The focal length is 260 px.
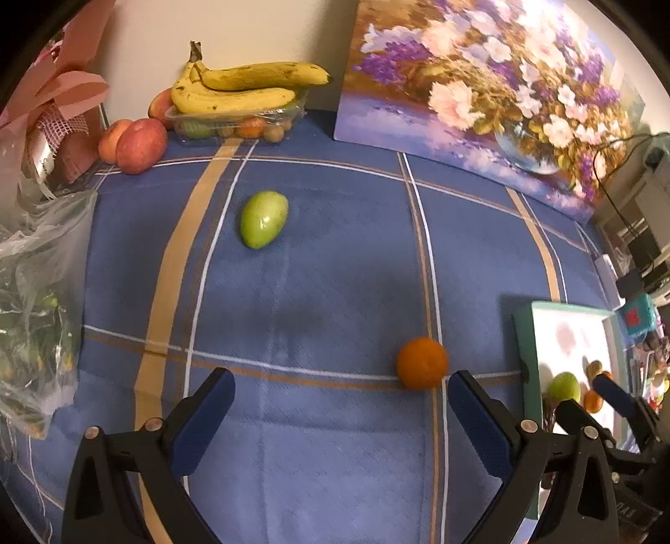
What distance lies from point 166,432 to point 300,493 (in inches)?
4.89

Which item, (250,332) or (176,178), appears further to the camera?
(176,178)

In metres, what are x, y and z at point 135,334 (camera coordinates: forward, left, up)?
(0.157, 0.163, -0.032)

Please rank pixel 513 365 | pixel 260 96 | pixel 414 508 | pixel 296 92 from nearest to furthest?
pixel 414 508 → pixel 513 365 → pixel 260 96 → pixel 296 92

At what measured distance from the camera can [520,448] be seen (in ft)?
0.174

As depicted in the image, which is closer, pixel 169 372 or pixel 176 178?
pixel 169 372

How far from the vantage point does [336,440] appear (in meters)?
0.156

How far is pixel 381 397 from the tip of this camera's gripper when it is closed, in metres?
0.067

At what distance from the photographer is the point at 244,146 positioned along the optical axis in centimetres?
26.6

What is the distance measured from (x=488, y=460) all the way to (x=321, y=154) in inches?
12.49

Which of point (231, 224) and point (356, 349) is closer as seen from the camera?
point (356, 349)

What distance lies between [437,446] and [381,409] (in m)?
0.058

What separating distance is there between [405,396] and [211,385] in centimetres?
14.1

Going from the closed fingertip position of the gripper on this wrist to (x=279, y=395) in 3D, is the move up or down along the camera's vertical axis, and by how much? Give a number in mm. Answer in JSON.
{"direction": "down", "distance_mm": 35}

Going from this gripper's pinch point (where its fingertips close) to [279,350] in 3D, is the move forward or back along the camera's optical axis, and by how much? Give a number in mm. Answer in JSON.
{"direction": "forward", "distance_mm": 46}

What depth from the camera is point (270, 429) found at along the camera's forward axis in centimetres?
15.2

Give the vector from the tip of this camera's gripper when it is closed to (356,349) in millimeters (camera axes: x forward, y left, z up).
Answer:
(55, -13, -6)

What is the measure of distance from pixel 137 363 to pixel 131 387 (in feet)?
0.068

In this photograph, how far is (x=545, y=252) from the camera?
0.275m

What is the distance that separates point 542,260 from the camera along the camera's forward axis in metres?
0.267

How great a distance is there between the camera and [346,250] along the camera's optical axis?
220 millimetres

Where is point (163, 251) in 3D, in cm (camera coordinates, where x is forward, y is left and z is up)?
(18.9, 15.8, 3.8)

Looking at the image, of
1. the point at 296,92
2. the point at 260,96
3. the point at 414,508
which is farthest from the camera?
the point at 296,92

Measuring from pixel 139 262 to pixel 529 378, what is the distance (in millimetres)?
375

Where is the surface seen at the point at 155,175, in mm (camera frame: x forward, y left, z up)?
(228, 223, 143)

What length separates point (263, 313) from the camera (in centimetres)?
18.5

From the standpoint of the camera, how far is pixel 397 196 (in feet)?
0.853
